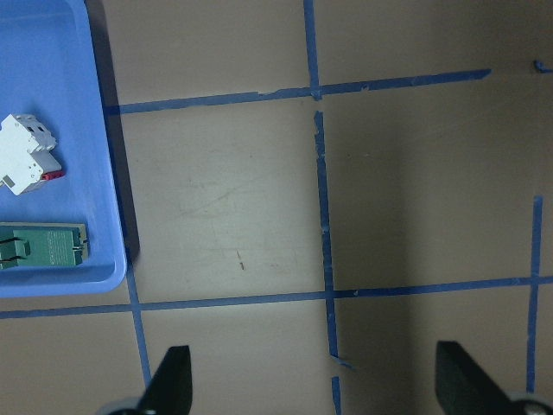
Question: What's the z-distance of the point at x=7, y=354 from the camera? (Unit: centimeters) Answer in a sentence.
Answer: Looking through the camera, the point at x=7, y=354 is about 51.7 centimeters away.

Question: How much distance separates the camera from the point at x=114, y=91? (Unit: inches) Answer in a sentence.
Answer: Seen from the camera, the point at x=114, y=91 lies at a depth of 17.3 inches.

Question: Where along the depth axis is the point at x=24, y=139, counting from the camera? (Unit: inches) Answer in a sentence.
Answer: The point at x=24, y=139 has a depth from the camera of 16.4 inches.

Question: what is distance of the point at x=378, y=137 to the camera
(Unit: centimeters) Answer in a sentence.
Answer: The point at x=378, y=137 appears at a camera distance of 44.1 centimeters.

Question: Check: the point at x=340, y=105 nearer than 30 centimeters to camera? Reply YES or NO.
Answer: NO

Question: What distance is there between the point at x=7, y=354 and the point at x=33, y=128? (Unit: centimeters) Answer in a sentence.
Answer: Going straight from the point at x=7, y=354 to the point at x=33, y=128 covers 30.4 centimeters.

